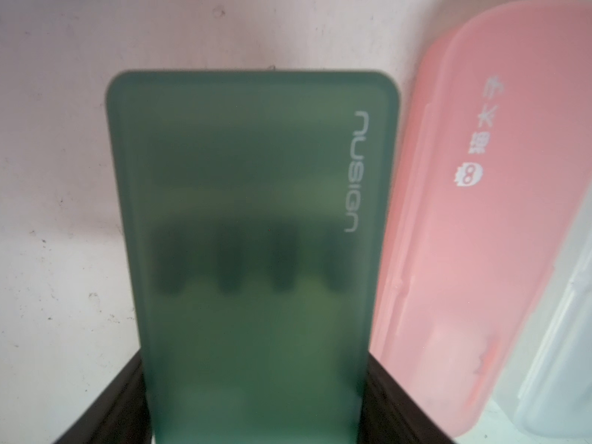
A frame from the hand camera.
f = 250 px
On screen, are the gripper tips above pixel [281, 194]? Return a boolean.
false
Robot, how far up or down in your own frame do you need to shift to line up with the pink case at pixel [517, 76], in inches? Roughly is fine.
up: 4 inches
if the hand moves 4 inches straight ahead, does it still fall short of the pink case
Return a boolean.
false
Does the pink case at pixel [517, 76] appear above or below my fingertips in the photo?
above
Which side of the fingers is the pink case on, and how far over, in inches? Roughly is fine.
right: 4 inches
